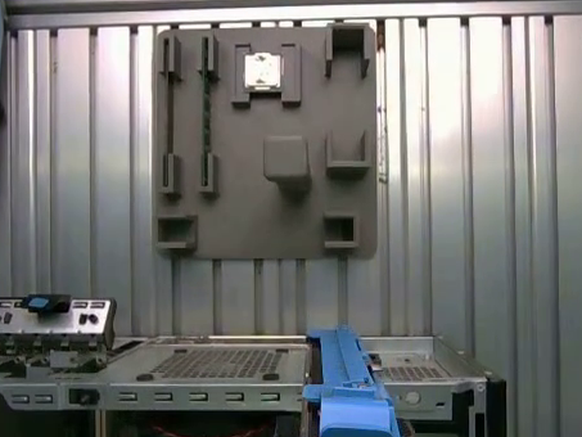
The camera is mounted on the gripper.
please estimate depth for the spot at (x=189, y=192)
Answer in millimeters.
Approx. 482 millimeters.
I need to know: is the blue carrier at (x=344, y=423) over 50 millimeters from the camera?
Yep.
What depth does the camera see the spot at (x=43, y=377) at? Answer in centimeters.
Approx. 35.3 centimeters.
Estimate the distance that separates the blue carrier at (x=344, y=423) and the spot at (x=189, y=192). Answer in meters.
Approx. 0.384 meters.
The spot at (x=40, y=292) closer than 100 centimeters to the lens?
Yep.
